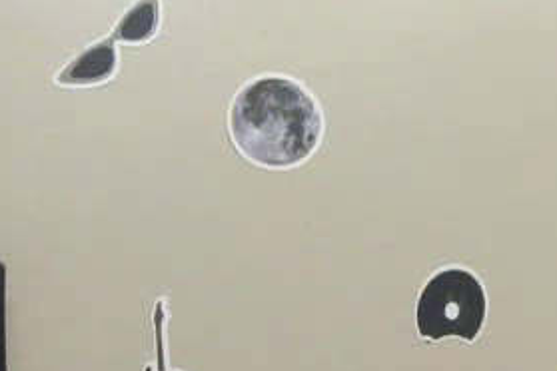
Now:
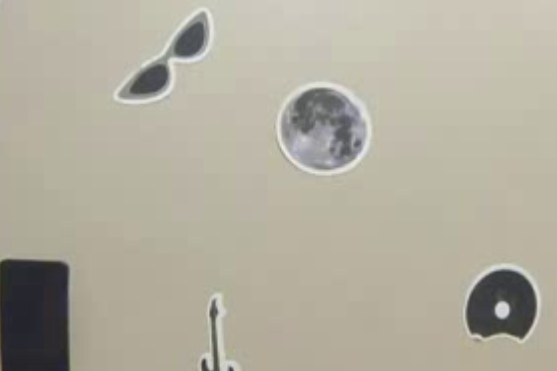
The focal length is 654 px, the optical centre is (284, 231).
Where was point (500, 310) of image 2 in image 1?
[449, 311]
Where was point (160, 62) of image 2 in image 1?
[105, 45]
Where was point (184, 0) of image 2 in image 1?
out of view
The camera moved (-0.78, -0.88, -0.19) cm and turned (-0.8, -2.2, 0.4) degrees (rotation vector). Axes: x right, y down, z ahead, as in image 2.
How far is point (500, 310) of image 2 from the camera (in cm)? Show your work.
Same point in image 1: (449, 311)
Lens distortion: too large to triangulate
Estimated depth ≈ 26.9 cm
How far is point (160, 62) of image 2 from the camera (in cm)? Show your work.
Same point in image 1: (105, 45)
Lens distortion: too large to triangulate
Estimated depth ≈ 25.2 cm
